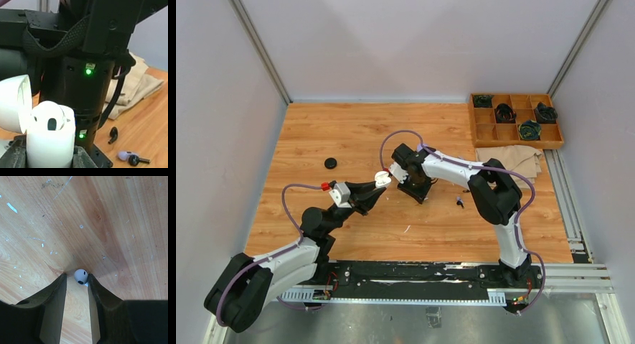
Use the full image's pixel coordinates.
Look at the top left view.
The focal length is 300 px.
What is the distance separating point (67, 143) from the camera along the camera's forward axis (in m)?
0.118

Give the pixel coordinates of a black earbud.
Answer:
(114, 134)

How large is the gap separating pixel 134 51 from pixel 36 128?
78.8cm

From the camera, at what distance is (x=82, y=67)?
0.225 metres

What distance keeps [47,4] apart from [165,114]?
1.883 ft

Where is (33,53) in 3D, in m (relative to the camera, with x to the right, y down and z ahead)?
(-0.036, -0.022, 0.217)

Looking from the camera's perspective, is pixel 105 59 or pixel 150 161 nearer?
pixel 105 59

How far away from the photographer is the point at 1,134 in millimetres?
477

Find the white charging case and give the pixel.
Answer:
[50,144]

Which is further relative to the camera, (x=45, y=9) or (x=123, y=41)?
(x=45, y=9)

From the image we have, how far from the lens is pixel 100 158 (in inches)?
11.82

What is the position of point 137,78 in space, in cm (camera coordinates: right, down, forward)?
(10.7, -0.9, 64.0)

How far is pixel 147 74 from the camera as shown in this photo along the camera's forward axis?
2.257 ft

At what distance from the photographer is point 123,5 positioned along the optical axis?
19.7 centimetres

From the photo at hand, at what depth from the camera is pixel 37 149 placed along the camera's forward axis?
0.383 feet

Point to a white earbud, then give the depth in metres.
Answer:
[53, 120], 0.122 metres

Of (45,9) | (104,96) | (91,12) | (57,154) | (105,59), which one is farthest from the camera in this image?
(45,9)

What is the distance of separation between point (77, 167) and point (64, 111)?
0.027 meters

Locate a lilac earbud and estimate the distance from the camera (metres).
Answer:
[122, 155], 0.447 metres

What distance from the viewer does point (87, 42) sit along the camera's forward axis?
0.672 feet
